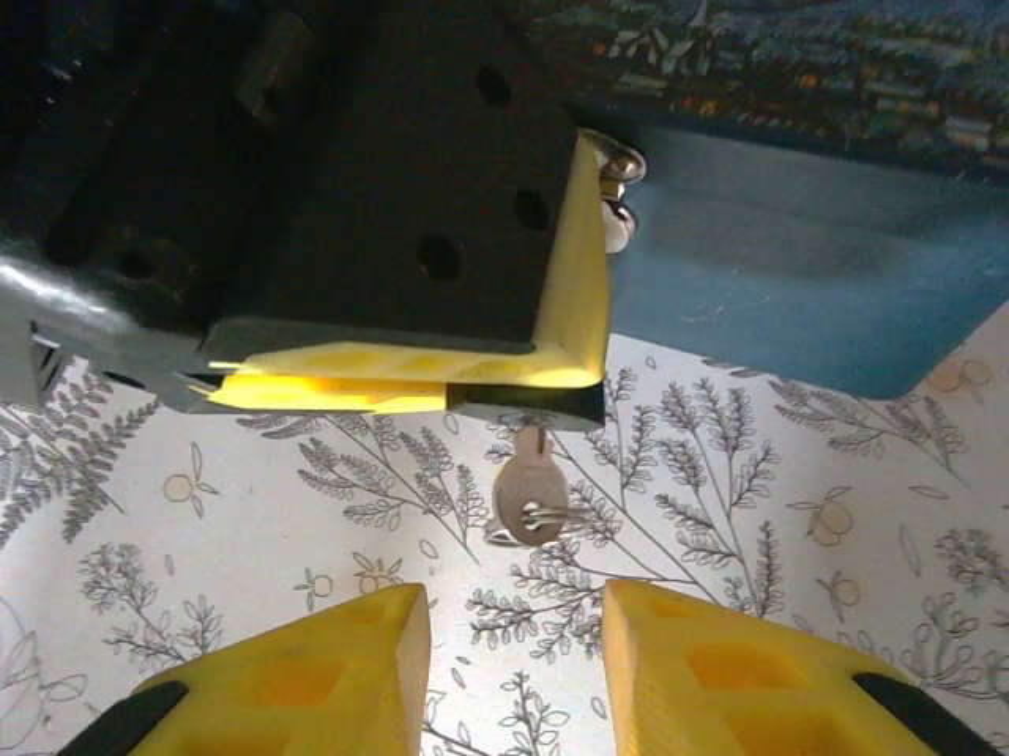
Question: Set the gripper width for the key: how wide is it (centimeters)?
Answer: 1.4 centimeters

Question: How long does the key measure from end to end (centimeters)?
Answer: 2.2 centimeters

Question: Now find how far the key located at (525, 490) is from the padlock located at (617, 189). (in centimeters)
Answer: 5.7 centimeters

